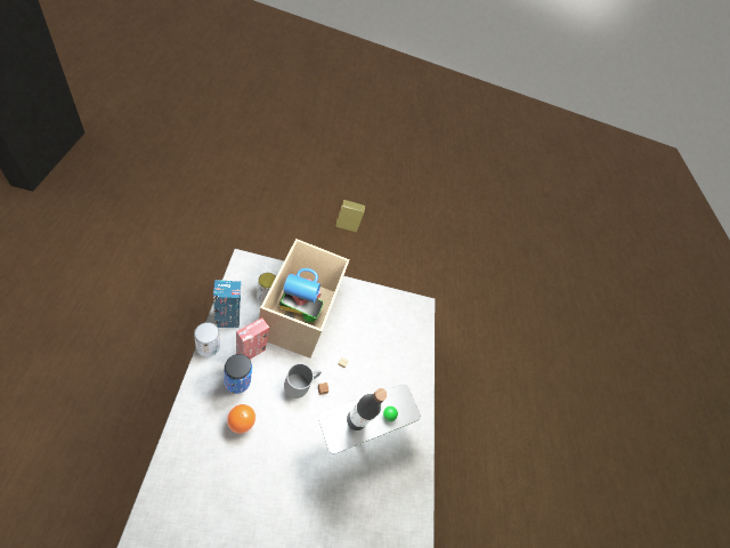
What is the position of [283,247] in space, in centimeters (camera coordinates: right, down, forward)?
(-56.5, -18.6, 274.7)

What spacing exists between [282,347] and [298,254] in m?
0.337

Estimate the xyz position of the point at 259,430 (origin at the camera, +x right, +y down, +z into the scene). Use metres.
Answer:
(-0.324, 0.482, 1.218)

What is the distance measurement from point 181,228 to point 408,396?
6.744 ft

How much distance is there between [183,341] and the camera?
2207 millimetres

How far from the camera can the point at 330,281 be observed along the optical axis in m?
1.517

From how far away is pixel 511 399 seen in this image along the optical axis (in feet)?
8.435

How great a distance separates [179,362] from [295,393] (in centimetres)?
118.4

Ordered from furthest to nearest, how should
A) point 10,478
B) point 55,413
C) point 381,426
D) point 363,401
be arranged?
point 55,413, point 10,478, point 381,426, point 363,401

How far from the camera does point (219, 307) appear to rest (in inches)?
49.17

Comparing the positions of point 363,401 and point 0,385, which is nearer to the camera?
point 363,401

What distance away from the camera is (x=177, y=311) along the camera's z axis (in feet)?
7.530

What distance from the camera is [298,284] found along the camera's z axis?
4.285ft

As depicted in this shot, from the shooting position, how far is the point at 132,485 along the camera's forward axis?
179.4 centimetres

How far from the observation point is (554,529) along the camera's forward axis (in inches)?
86.25

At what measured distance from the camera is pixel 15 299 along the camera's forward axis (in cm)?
209.3

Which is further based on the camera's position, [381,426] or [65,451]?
[65,451]

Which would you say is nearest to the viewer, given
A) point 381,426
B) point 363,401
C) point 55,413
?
point 363,401

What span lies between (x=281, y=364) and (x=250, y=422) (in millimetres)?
231

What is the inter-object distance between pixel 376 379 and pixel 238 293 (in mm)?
568

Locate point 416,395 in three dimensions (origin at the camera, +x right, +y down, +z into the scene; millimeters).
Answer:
(186, 436, 1421)

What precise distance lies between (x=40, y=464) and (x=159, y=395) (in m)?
0.518
